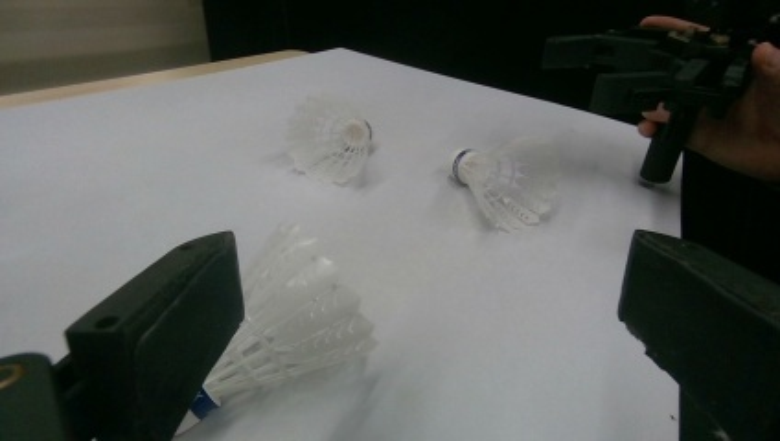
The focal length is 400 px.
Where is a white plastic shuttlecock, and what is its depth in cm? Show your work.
Pixel: (510, 175)
Opposite edges: (474, 193), (559, 175)
Size in pixels = √((559 − 474)² + (193 − 175)²) = 87 px
Actual size ≈ 5.9 cm
Distance = focal length × actual size / size in pixels = 400 × 5.9 / 87 = 27.1 cm
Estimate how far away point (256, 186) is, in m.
0.281
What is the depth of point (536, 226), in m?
0.276
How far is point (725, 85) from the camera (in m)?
0.231
